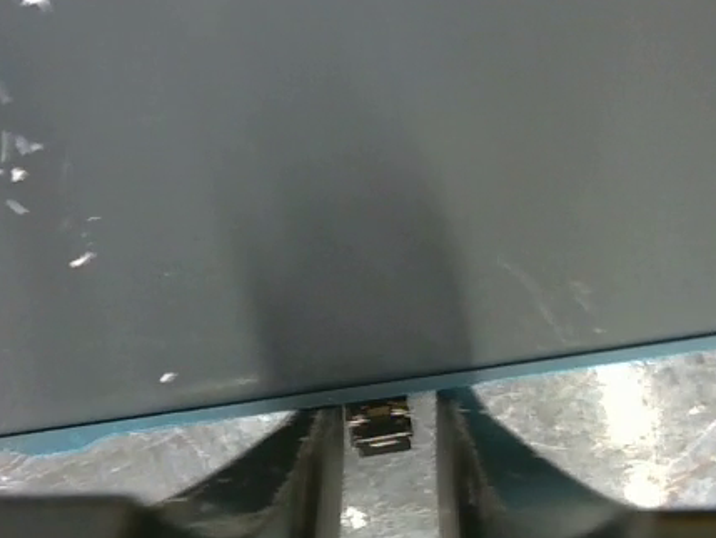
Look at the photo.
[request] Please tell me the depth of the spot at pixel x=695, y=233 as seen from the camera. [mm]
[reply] 104
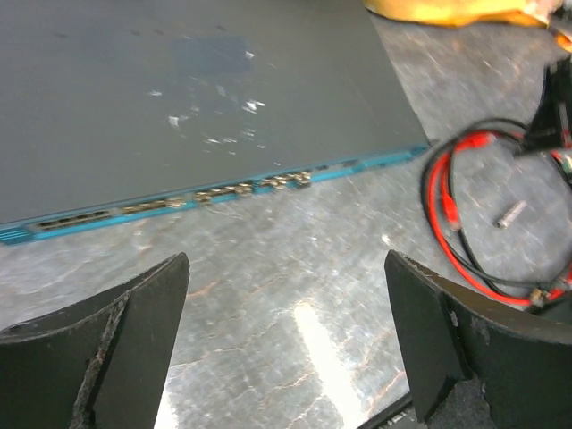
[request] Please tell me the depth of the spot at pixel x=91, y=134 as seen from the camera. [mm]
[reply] 316
